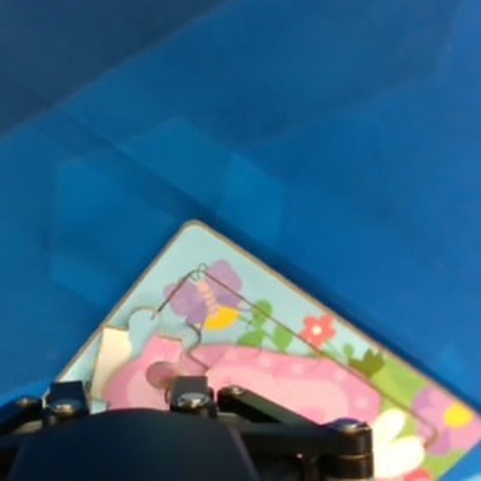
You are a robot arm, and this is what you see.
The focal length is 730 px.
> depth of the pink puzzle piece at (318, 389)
281 mm.
